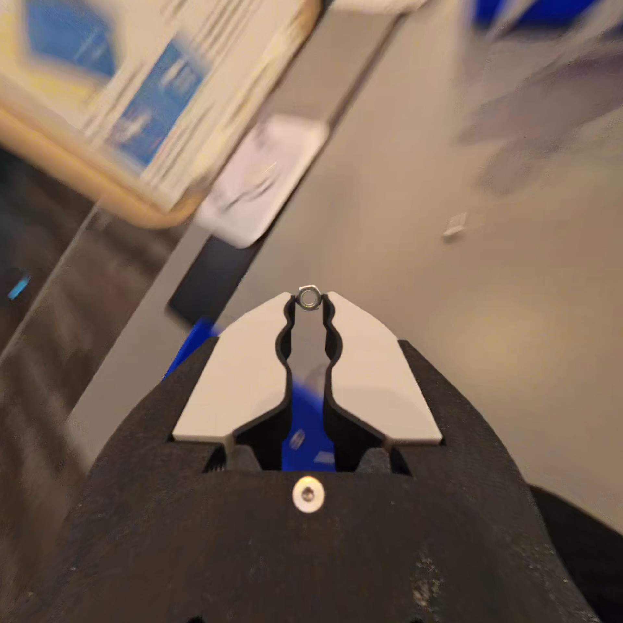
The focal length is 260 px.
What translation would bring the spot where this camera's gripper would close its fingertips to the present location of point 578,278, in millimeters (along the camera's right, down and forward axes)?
(265, -25, 115)

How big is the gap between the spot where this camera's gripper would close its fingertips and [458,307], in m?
0.221

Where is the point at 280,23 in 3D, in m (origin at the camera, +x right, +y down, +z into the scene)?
(-0.035, -0.325, 0.296)

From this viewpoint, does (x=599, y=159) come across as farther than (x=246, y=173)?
No

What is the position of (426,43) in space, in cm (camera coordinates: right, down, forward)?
(17.6, -41.0, 40.0)

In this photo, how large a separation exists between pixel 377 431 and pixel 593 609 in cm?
29.5

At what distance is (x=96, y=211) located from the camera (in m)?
2.122

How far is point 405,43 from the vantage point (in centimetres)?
41.6

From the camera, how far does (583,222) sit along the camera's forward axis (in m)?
0.269

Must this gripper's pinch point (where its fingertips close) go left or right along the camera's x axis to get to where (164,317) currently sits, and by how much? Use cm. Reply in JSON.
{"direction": "left", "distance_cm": 25.5}

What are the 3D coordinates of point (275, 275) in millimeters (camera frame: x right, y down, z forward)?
(-53, -53, 393)

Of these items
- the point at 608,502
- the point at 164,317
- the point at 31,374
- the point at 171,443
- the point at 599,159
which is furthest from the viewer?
the point at 31,374

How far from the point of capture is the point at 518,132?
0.316 m

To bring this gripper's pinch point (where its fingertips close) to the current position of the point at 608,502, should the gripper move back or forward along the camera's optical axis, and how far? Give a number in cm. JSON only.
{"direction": "forward", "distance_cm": 6.9}

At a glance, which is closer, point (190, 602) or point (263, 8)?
point (190, 602)

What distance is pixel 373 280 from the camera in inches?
13.24

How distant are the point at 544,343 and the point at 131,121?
0.454m

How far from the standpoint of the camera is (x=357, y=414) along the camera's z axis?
2.70 inches

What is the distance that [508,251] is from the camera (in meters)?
0.287

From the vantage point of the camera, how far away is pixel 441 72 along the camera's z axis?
0.378 meters

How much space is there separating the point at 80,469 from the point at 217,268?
68.91 inches

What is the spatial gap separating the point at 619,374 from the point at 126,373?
2.084ft

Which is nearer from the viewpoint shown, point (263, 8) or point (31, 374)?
point (263, 8)

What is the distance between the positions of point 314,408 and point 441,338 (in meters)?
0.168

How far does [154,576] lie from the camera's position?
0.130 feet

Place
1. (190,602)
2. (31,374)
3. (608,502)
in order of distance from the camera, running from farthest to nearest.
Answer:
1. (31,374)
2. (608,502)
3. (190,602)

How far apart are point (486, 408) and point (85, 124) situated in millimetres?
460
